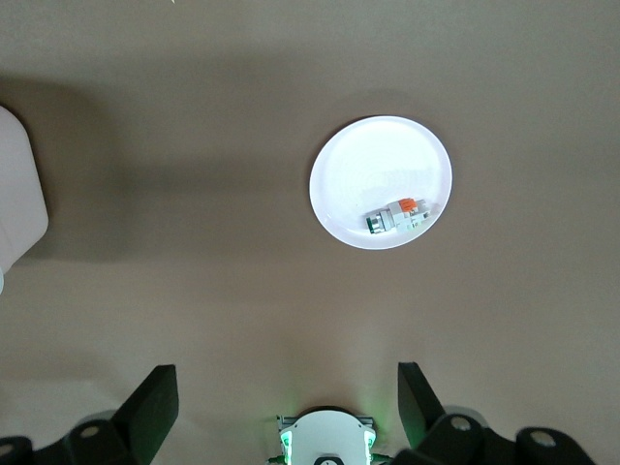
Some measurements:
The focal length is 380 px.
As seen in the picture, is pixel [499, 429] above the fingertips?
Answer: No.
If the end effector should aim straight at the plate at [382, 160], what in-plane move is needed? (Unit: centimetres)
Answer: 10.5 cm to the right, 11.7 cm up.
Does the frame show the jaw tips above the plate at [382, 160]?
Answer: No.
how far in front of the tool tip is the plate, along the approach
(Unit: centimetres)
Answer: Around 33.7 cm.
